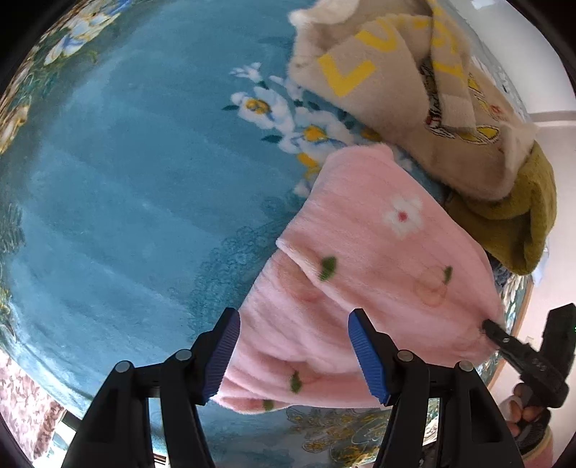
point [406, 369] vs point [216, 253] farther - Point [216, 253].
point [209, 360] z-depth - 72 mm.
the blue floral bedspread seen at [126, 180] depth (from camera) - 167 mm.
